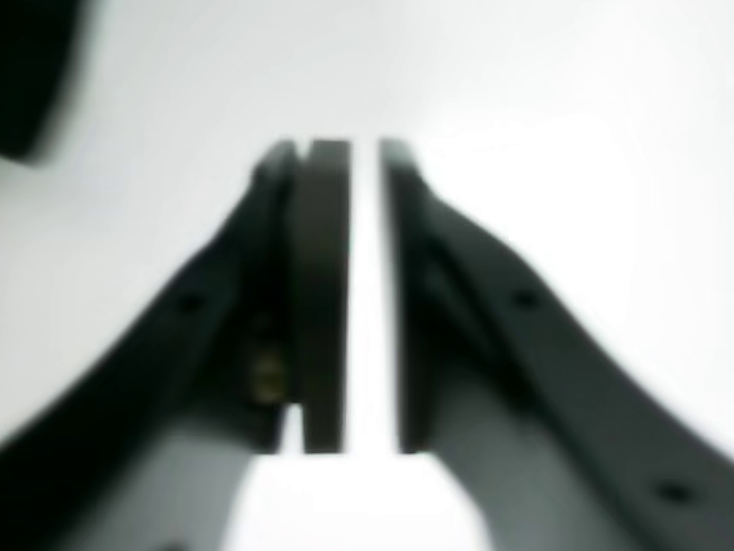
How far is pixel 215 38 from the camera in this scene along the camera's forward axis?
0.596ft

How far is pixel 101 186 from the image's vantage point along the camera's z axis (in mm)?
177

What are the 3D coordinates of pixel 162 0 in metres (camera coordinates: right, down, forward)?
(-0.049, -0.066, 0.174)

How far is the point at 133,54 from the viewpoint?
174 millimetres

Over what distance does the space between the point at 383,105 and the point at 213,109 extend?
4.8 cm

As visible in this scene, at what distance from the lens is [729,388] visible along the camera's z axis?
0.978ft

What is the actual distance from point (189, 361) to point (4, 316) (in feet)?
0.392

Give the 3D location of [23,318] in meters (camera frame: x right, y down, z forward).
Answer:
(-0.081, 0.010, 0.175)

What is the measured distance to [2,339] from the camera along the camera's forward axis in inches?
6.83

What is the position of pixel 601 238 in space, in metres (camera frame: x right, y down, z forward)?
(0.079, -0.013, 0.251)

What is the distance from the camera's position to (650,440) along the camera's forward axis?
0.064 m

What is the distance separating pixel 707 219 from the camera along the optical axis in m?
0.273

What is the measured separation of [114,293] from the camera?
7.19 inches

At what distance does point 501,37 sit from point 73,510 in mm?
197

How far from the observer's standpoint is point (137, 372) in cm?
7.2

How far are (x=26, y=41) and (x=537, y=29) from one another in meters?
0.146

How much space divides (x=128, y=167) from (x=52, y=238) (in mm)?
24

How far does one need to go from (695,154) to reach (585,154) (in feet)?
0.168
